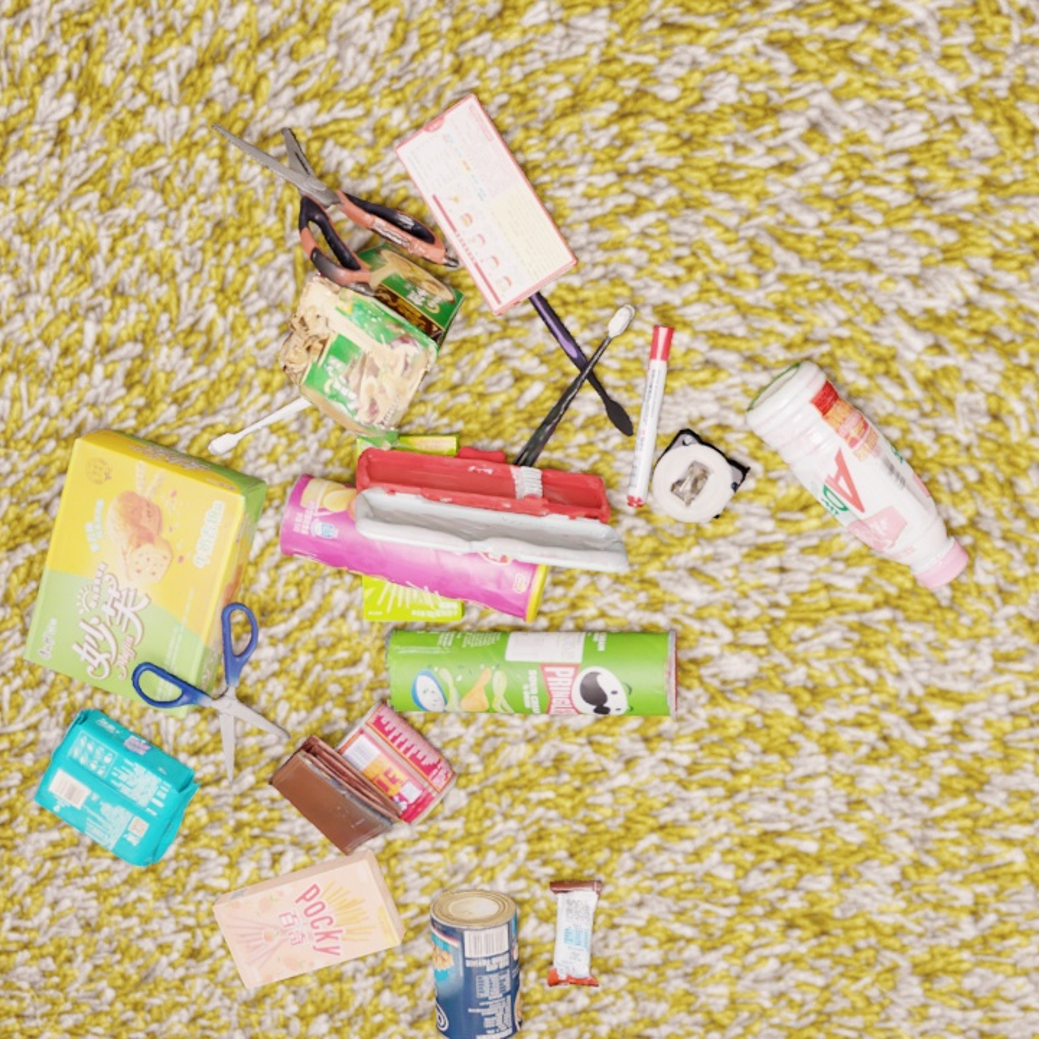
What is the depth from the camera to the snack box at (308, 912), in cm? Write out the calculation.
Edge pixels: (227, 946), (390, 894)
True span parallel to the image plane ≈ 15.3 cm
Span in the image = √((390 − 227)² + (946 − 894)²) = 171 px
Focal length ≈ 1320 px
Distance from the camera = focal length × true span / span in the image = 1320 × 15.3 / 171 = 118.1 cm
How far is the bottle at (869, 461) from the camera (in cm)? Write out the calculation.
Edge pixels: (770, 383), (954, 578)
True span parallel to the image plane ≈ 20.4 cm
Span in the image = √((954 − 770)² + (578 − 383)²) = 268 px
Distance from the camera = focal length × true span / span in the image = 1320 × 20.4 / 268 = 100.5 cm
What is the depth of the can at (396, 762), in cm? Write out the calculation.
Edge pixels: (357, 723), (438, 804)
True span parallel to the image plane ≈ 9.7 cm
Span in the image = √((438 − 357)² + (804 − 723)²) = 115 px
Distance from the camera = focal length × true span / span in the image = 1320 × 9.7 / 115 = 111.3 cm
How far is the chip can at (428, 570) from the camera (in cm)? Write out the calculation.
Edge pixels: (283, 510), (544, 584)
True span parallel to the image plane ≈ 21.6 cm
Span in the image = √((544 − 283)² + (584 − 510)²) = 271 px
Distance from the camera = focal length × true span / span in the image = 1320 × 21.6 / 271 = 105.2 cm
